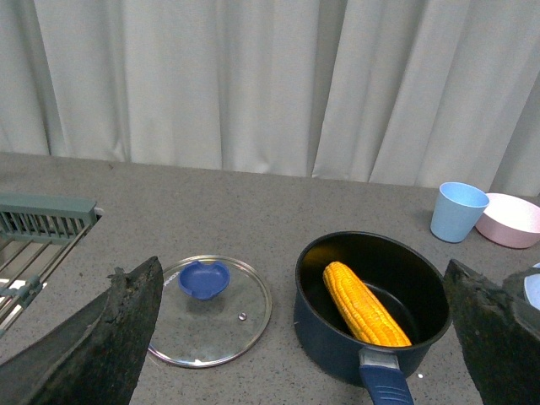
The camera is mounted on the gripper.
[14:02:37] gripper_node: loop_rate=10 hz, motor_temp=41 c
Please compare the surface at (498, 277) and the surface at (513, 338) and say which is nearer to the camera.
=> surface at (513, 338)
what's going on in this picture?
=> a toy-looking kitchen setup on a grey speckled surface, with an ear of corn in a dark pot, its lid lying beside it, a dish rack on the left and a couple of cups or bowls at the back right.
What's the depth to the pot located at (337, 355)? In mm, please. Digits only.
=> 333
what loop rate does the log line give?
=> 10 hz
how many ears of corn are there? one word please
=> one
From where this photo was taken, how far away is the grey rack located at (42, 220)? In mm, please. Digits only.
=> 612
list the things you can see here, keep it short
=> pot, corn, lid, rack, blue cup, pink bowl, white curtain
